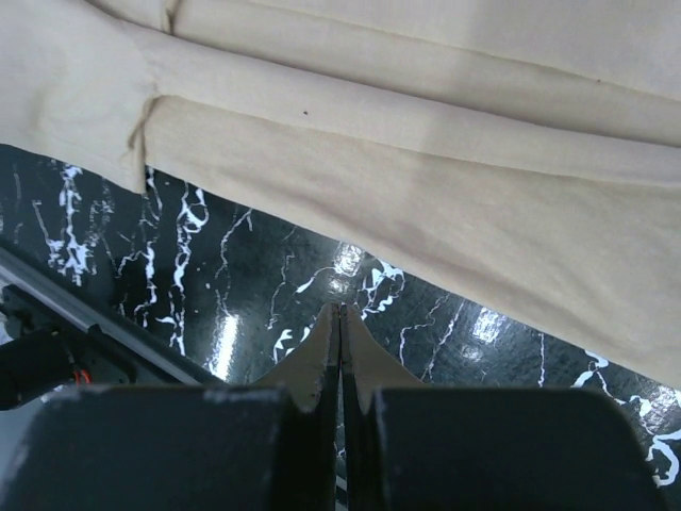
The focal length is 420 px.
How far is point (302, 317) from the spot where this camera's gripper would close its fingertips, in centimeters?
15.7

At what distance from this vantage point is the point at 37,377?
39.3 centimetres

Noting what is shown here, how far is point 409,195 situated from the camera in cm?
24.1

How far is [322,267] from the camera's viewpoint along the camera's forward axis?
11.12 inches

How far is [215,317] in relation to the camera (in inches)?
13.42

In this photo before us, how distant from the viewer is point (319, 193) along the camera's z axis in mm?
263

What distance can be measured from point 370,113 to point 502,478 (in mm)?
226

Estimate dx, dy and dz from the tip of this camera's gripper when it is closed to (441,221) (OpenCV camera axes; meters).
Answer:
(0.057, -0.041, 0.088)

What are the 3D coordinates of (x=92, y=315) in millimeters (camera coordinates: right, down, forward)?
(-256, 56, 418)

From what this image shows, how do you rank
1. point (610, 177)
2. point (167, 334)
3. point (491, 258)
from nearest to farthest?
point (610, 177) → point (491, 258) → point (167, 334)

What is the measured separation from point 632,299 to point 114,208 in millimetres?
379

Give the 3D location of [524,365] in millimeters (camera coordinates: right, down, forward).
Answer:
(105, 62, 242)

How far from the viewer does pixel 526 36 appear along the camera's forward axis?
0.20m

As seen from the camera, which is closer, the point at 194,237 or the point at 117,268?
the point at 194,237

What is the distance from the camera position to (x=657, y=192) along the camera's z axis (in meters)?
0.19

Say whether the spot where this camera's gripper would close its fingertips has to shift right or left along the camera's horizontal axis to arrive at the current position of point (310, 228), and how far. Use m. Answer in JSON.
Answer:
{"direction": "left", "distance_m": 0.021}

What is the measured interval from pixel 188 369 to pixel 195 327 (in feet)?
0.16

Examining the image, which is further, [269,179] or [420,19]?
[269,179]

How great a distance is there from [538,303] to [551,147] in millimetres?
83

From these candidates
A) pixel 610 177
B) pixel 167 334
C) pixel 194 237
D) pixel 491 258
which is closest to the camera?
pixel 610 177

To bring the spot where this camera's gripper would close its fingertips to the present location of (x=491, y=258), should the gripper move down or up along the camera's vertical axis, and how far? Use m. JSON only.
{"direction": "up", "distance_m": 0.020}

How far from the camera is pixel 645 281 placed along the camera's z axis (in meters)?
0.20

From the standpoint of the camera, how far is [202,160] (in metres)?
0.29

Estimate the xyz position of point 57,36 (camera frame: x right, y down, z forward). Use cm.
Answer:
(-21.7, -16.9, 31.2)

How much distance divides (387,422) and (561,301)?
220 millimetres

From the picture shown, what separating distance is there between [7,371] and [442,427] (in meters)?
0.47

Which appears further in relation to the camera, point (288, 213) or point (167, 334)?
point (167, 334)
